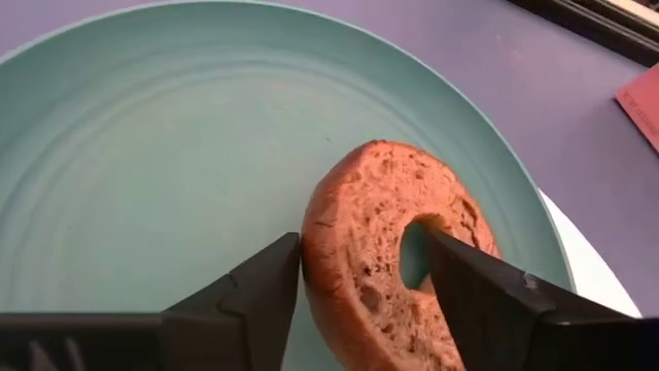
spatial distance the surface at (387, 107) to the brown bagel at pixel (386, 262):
11.7 cm
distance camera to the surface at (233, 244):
14.2 cm
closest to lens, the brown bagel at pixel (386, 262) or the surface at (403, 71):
the brown bagel at pixel (386, 262)
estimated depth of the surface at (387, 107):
19.4 cm
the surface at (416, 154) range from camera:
12.5 cm
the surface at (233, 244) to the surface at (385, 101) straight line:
11.8 cm
